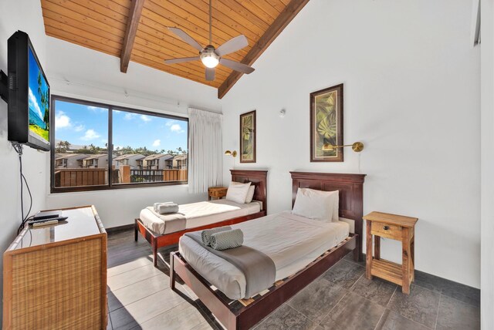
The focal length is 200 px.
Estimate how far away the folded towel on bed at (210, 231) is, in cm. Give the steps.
Opposite edges: (204, 244), (229, 226)
Actual span: about 30.8 cm
Span in the image = sqrt((229 - 204)^2 + (244 - 226)^2) = 31 px
Distance from the camera = focal length * actual span / span in the image = 200 * 30.8 / 31 = 198.7 cm
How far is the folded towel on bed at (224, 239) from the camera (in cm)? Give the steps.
Opposite edges: (210, 243), (243, 236)
Actual span: about 32.5 cm
Span in the image = sqrt((243 - 210)^2 + (243 - 236)^2) = 34 px
Distance from the camera = focal length * actual span / span in the image = 200 * 32.5 / 34 = 191.2 cm
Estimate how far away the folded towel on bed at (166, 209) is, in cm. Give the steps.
Opposite edges: (154, 208), (178, 207)
Actual span: about 37.3 cm
Span in the image = sqrt((178 - 154)^2 + (208 - 207)^2) = 24 px
Distance from the camera = focal length * actual span / span in the image = 200 * 37.3 / 24 = 310.8 cm
